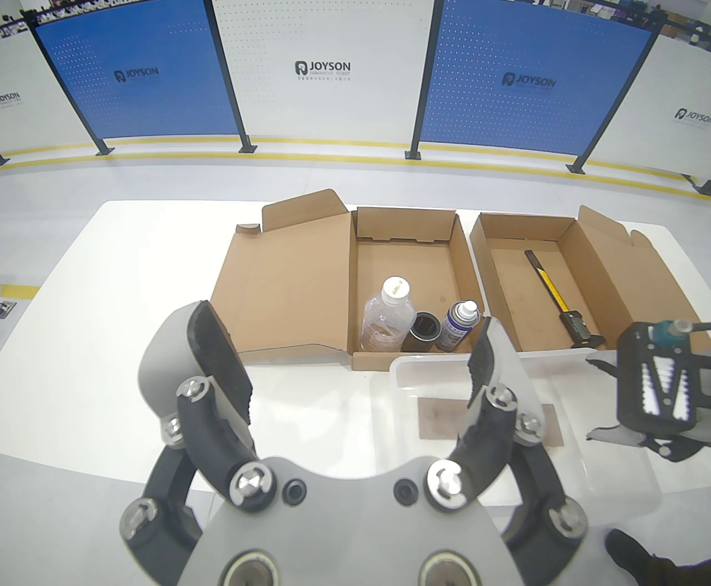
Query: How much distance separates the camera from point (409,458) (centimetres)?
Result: 36.6 cm.
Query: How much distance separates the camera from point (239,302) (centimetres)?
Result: 49.2 cm.
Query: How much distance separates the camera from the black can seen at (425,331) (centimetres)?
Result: 40.8 cm.
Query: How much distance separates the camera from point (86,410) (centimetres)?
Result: 39.6 cm.
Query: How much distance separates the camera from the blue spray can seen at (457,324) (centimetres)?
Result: 37.5 cm.
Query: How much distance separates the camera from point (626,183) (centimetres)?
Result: 205.2 cm.
